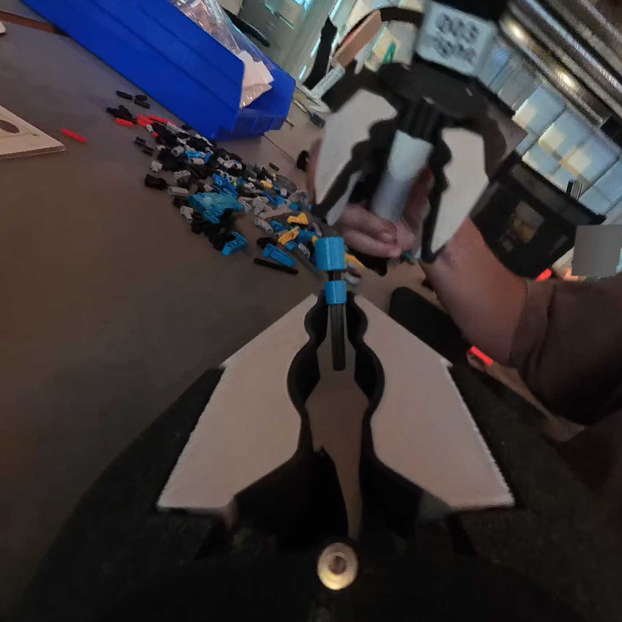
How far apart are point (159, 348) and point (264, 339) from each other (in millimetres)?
128

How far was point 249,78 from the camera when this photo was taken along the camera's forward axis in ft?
1.70

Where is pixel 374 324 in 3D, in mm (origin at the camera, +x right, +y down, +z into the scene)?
(20, 5, 111)

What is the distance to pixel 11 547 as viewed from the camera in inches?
4.83

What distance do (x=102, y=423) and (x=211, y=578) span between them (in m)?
0.14

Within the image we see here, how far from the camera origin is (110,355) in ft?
0.63

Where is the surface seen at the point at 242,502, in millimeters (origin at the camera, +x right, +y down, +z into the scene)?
(-12, 34, 63)

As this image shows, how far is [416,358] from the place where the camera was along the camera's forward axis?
0.313ft

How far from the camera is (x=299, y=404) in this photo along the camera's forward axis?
0.284 feet

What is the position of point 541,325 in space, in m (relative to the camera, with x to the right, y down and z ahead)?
(0.248, 0.016, 0.369)

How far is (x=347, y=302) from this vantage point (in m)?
0.13

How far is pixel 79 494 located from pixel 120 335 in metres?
0.09

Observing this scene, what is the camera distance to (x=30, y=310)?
0.620 feet

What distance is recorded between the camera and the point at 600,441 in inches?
11.03

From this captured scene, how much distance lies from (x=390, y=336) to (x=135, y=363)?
0.15 m

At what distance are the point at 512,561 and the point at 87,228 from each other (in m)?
0.28

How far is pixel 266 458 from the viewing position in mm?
71
